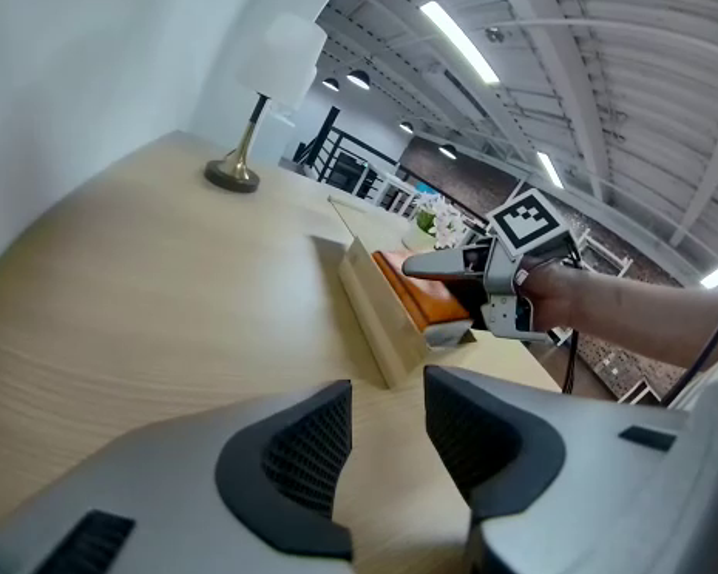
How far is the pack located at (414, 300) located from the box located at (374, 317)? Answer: around 6.2 cm
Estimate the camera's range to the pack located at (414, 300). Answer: around 27.0 cm
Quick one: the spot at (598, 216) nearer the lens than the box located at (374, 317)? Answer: no
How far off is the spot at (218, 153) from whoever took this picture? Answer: around 57.2 cm
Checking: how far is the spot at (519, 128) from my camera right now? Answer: around 301.4 cm
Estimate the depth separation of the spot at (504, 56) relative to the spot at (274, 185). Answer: around 109.8 cm
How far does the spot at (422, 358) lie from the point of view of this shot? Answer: around 23.3 cm
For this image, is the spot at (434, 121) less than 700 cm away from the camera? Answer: yes
